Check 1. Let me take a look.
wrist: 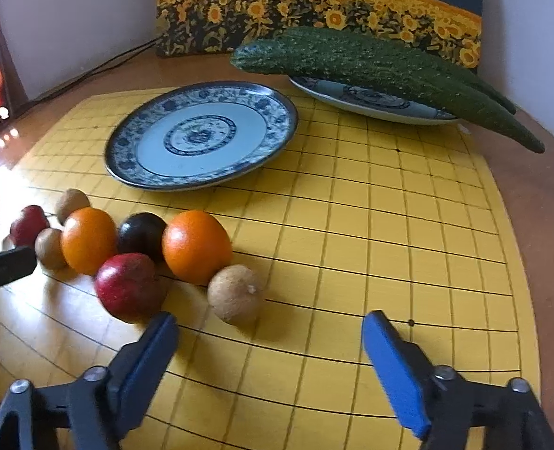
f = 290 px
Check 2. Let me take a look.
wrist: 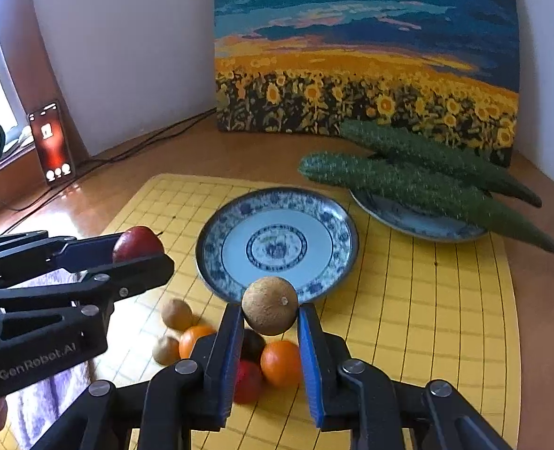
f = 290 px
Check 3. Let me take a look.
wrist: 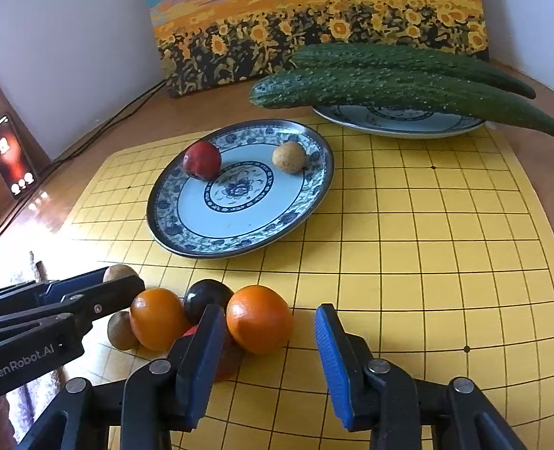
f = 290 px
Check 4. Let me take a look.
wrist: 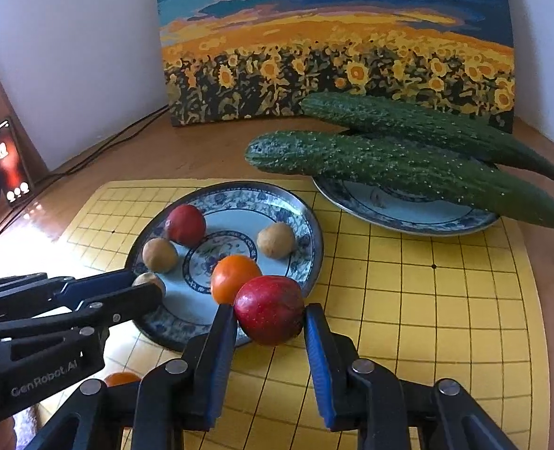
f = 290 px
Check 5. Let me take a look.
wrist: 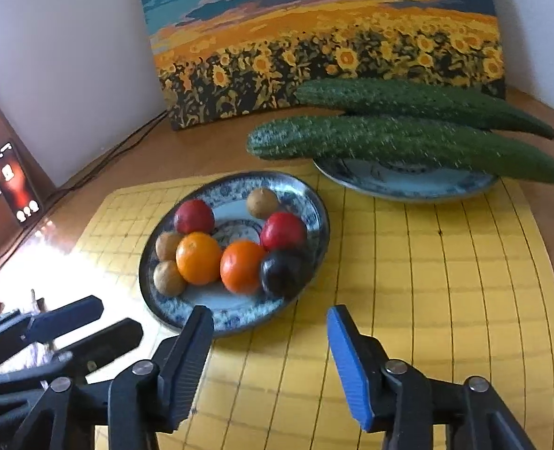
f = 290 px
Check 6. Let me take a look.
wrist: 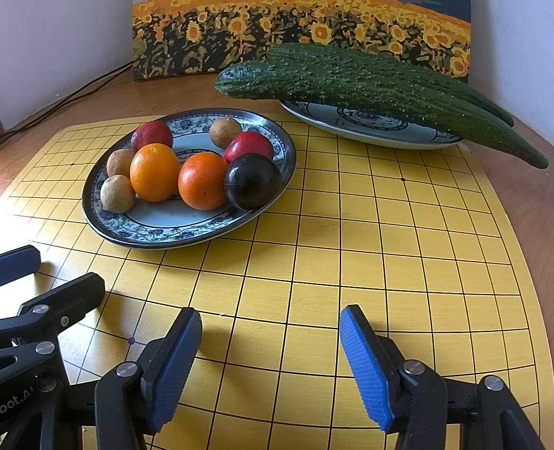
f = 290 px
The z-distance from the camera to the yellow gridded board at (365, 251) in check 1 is 146 mm.
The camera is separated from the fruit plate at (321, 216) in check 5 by 196 mm.
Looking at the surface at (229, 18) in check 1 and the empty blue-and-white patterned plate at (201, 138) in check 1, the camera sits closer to the empty blue-and-white patterned plate at (201, 138) in check 1.
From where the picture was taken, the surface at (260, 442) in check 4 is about 119 mm away.
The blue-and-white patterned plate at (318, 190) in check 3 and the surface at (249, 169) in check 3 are 70 mm apart.
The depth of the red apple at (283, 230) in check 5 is 173 mm.
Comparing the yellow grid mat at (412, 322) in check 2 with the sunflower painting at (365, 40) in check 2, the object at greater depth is the sunflower painting.
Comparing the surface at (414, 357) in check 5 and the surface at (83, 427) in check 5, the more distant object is the surface at (414, 357) in check 5.
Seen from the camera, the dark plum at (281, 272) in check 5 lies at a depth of 149 mm.
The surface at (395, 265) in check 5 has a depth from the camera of 172 mm.
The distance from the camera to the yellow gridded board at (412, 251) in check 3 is 156 mm.
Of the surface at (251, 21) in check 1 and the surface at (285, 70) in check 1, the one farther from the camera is the surface at (251, 21) in check 1.
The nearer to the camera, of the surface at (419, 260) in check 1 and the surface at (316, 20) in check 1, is the surface at (419, 260) in check 1.
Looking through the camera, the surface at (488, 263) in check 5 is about 150 mm away.
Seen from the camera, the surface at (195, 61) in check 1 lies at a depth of 355 mm.
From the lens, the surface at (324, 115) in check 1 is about 232 mm away.
